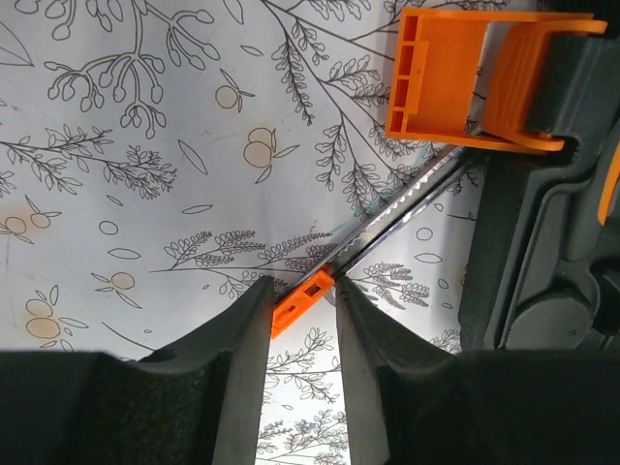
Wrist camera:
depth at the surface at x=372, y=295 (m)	0.156
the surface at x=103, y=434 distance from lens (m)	0.033
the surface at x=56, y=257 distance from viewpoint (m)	0.138
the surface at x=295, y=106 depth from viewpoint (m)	0.120
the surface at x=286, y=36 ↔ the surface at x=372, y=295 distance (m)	0.101
